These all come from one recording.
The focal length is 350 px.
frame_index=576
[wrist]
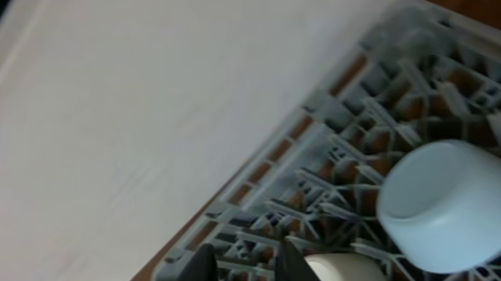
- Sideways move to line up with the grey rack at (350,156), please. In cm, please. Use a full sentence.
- To line the gripper up with the grey rack at (350,156), it needs to move 13.8 centimeters to the right.
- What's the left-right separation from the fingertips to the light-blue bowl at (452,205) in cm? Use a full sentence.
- In the left-right direction, the light-blue bowl at (452,205) is displaced from the claw by 16.8 centimeters to the right.
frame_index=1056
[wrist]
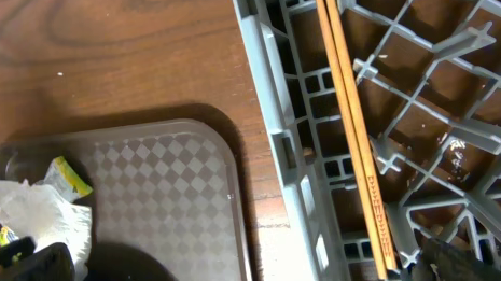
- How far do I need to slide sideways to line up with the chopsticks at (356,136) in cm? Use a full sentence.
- To be in line with the chopsticks at (356,136), the fingertips should slide 8.3 centimeters to the right.
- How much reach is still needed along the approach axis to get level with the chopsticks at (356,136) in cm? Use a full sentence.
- Only counting the approach direction, the chopsticks at (356,136) are forward of the fingertip plane by 15.9 centimeters.
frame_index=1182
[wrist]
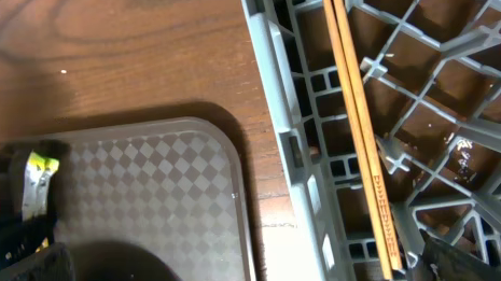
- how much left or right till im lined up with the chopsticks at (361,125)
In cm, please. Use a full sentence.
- The TCP must translate sideways to align with the chopsticks at (361,125), by 8.7 centimeters to the right.
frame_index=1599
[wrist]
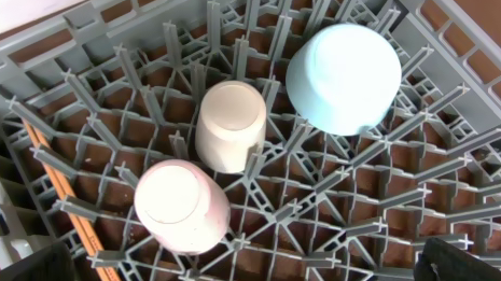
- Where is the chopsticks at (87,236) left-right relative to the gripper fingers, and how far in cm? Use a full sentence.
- Measured sideways from the fingers, the position of the chopsticks at (87,236) is 15.0 centimeters to the left.
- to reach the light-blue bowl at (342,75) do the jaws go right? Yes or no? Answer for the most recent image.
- yes
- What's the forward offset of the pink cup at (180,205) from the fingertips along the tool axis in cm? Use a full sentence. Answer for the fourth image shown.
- The remaining forward travel before the fingers are even with the pink cup at (180,205) is 13.8 centimeters.
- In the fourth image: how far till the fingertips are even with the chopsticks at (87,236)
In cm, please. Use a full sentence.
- Ignoring sideways offset, the chopsticks at (87,236) are ahead of the fingertips along the gripper's pointing direction by 20.0 centimeters.
